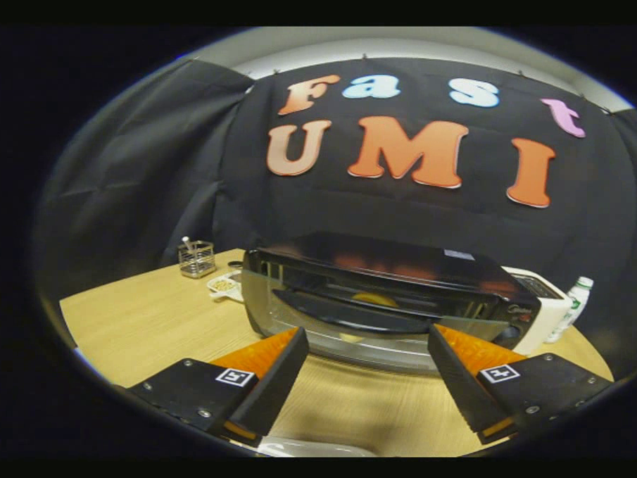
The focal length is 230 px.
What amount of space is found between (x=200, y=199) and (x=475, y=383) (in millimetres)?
1294

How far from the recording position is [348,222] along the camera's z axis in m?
0.841

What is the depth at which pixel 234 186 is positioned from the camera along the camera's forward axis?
1106mm

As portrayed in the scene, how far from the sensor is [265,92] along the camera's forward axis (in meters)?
0.916

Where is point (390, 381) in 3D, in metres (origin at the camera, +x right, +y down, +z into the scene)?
(0.085, 0.217, 0.239)

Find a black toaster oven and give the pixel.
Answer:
[402,262]

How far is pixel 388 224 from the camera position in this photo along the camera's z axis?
2.506 ft

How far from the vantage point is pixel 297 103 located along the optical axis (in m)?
0.871

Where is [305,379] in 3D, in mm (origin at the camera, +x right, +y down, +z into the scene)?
(-28, 210, 254)

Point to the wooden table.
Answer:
(143, 319)

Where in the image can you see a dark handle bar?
[348, 315]

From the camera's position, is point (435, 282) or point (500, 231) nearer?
point (435, 282)

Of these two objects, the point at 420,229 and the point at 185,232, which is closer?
the point at 420,229

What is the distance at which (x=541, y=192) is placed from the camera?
0.468 metres

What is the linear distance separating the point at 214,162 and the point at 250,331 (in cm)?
107.3

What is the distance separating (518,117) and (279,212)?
1.058 m

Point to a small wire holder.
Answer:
(196, 260)

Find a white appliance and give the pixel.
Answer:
[550, 306]

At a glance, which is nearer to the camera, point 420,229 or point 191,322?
point 191,322

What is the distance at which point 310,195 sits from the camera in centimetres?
90.8

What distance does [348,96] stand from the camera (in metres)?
0.752

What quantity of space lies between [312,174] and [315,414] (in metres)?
0.868
